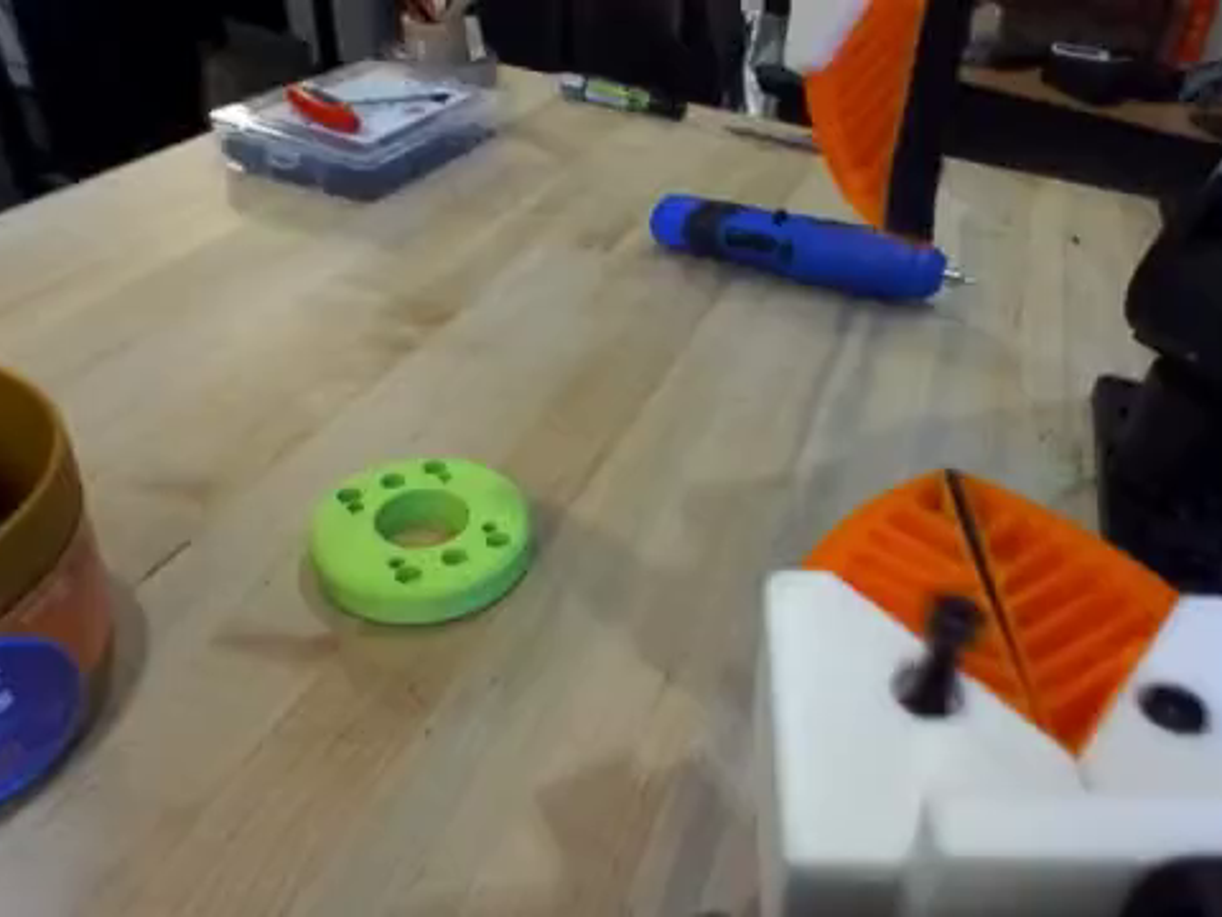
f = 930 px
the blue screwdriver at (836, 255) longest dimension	207 millimetres
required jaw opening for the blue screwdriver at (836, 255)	42 millimetres
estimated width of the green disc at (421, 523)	85 millimetres
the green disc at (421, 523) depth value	404 millimetres
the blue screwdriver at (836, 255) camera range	614 millimetres
